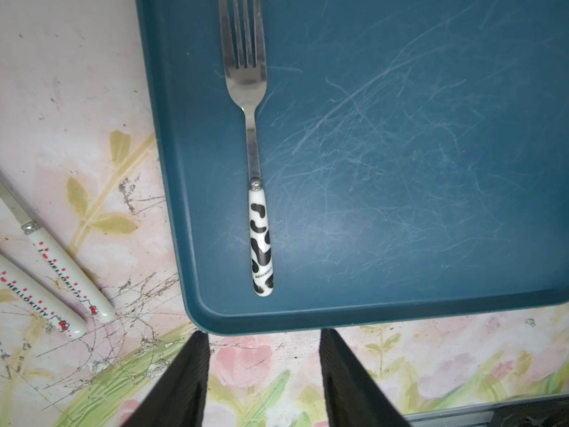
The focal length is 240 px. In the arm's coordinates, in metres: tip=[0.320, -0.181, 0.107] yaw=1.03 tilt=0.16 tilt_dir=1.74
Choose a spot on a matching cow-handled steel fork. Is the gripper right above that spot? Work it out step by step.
Matching cow-handled steel fork: at (251, 148)
Going straight down, the gripper lands at: (252, 245)
Error right in the image ≈ 0.002 m
Error up in the image ≈ 0.062 m
Image right, in the arm's axes = (cos(yaw), sin(yaw)) = (cos(1.03), sin(1.03)) = (0.515, 0.857)
Image up, in the arm's axes = (-sin(yaw), cos(yaw)) = (-0.857, 0.515)
Move = error right × image right + error up × image up = 0.002 × (0.515, 0.857) + 0.062 × (-0.857, 0.515) = (-0.052, 0.034) m
New position = tip + move = (0.320, -0.181) + (-0.052, 0.034) = (0.268, -0.147) m
Distance to move = √((-0.052)² + 0.034²) = 0.062 m
Lined up (within 0.02 m)? 0.062 ≥ 0.02, so no
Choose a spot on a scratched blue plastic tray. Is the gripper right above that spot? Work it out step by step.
Scratched blue plastic tray: at (408, 148)
Going straight down, the gripper lands at: (252, 245)
Error right in the image ≈ 0.109 m
Error up in the image ≈ 0.058 m
Image right, in the arm's axes = (cos(yaw), sin(yaw)) = (cos(1.03), sin(1.03)) = (0.515, 0.857)
Image up, in the arm's axes = (-sin(yaw), cos(yaw)) = (-0.857, 0.515)
Move = error right × image right + error up × image up = 0.109 × (0.515, 0.857) + 0.058 × (-0.857, 0.515) = (0.006, 0.123) m
New position = tip + move = (0.320, -0.181) + (0.006, 0.123) = (0.326, -0.058) m
Distance to move = √(0.006² + 0.123²) = 0.123 m
Lined up (within 0.02 m)? 0.123 ≥ 0.02, so no
